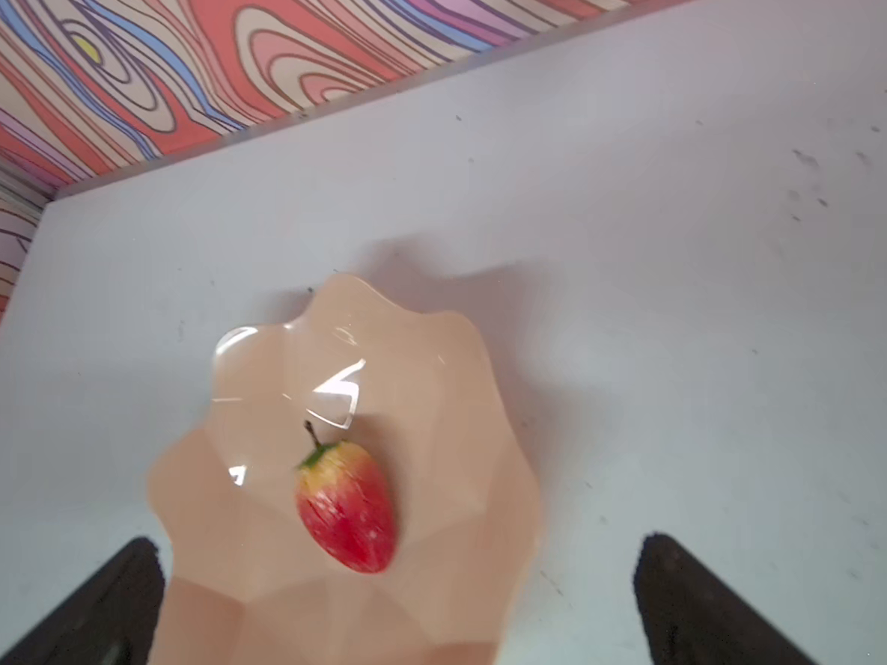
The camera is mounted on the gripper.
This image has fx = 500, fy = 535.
- If x were measured leftward from the right edge, which of the peach bowl at column 302, row 642 and the image centre would have the higher x, the centre or the object?
- the object
- Which way should the peach bowl at column 302, row 642 slide to get closer to the centre of the photo, left or right?
- right
